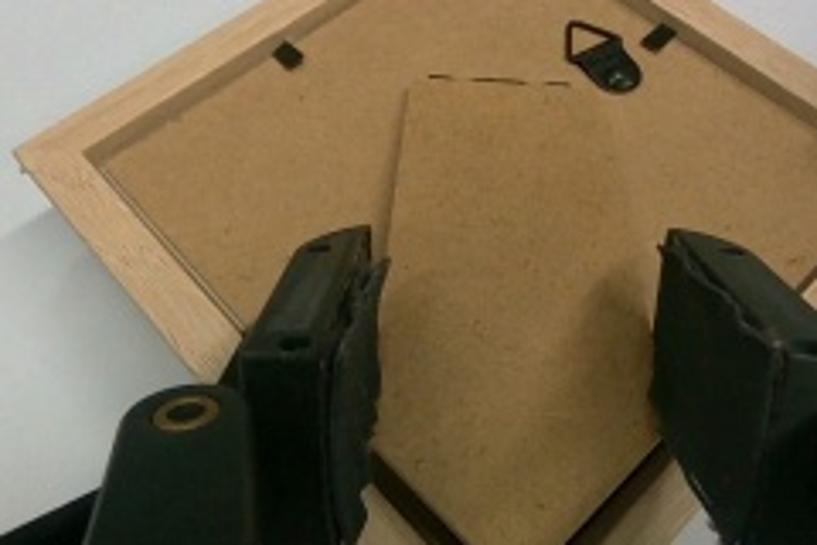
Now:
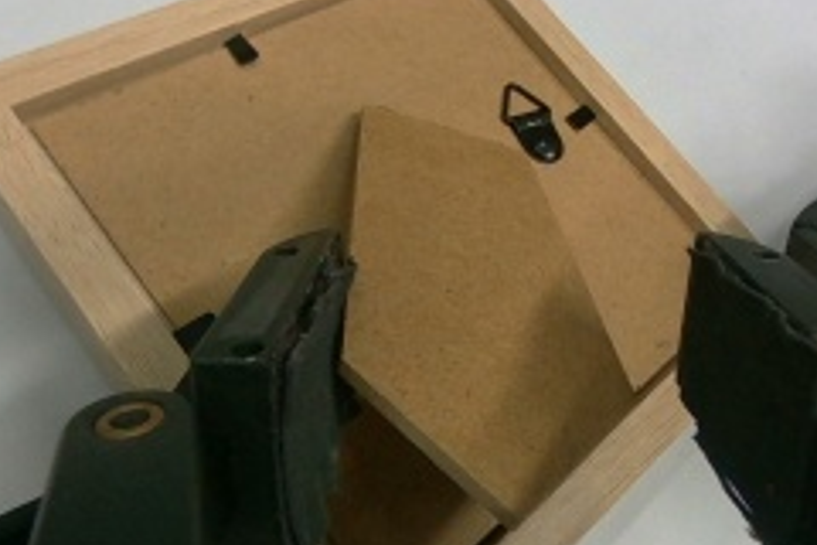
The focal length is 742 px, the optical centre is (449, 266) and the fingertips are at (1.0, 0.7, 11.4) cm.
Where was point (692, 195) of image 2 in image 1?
[806, 89]
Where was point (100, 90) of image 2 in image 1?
[161, 121]
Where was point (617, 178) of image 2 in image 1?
[712, 91]
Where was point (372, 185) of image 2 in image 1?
[418, 159]
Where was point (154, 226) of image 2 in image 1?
[219, 234]
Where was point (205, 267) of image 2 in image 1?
[270, 264]
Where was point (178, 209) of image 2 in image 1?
[241, 214]
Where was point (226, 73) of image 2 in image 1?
[275, 80]
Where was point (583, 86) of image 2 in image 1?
[655, 4]
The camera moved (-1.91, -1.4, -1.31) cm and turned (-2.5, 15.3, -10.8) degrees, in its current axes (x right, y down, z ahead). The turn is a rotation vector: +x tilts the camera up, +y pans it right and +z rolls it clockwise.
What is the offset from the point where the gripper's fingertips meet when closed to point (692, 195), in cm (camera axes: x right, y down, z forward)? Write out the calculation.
Same point in image 1: (806, 89)
Lens distortion: small
Corrected for the turn = (806, 89) rotated by (2.5, -15.3, 10.8) degrees = (615, 119)
Parallax in x = 615 - 692 = -77 px
Pixels from centre = 615 - 449 = 166 px
Depth = (focal length * move right - pixels from centre * move ahead) / parallax = (742 * (-1.91) - 166 * (-1.31)) / (-77) = (-1417.22 - (-217.46)) / (-77) = -1199.76 / (-77) = 15.6 cm
Right of the camera = (x - centre x) * depth / focal length = (692 - 449) * 15.6 / 742 = 5.1 cm
Down from the camera = (y - centre y) * depth / focal length = (195 - 266) * 15.6 / 742 = -1.5 cm
Offset = (right, down, depth) - fingertips = (5.1, -1.5, 15.6) - (1.0, 0.7, 11.4) = (4.1, -2.2, 4.2) cm
Would closing now pinch that exact spot? no
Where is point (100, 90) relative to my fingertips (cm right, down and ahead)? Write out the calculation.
Same point in image 1: (161, 121)
Lens distortion: small
Corrected for the turn = (161, 121) rotated by (2.5, -15.3, 10.8) degrees = (-61, -19)
Parallax in x = -61 - 100 = -161 px
Pixels from centre = -61 - 449 = -510 px
Depth = (focal length * move right - pixels from centre * move ahead) / parallax = (742 * (-1.91) - (-510) * (-1.31)) / (-161) = (-1417.22 - 668.1) / (-161) = -2085.32 / (-161) = 13.0 cm
Right of the camera = (x - centre x) * depth / focal length = (100 - 449) * 13.0 / 742 = -6.1 cm
Down from the camera = (y - centre y) * depth / focal length = (90 - 266) * 13.0 / 742 = -3.1 cm
Offset = (right, down, depth) - fingertips = (-6.1, -3.1, 13.0) - (1.0, 0.7, 11.4) = (-7.1, -3.8, 1.6) cm
Would closing now pinch that exact spot? no
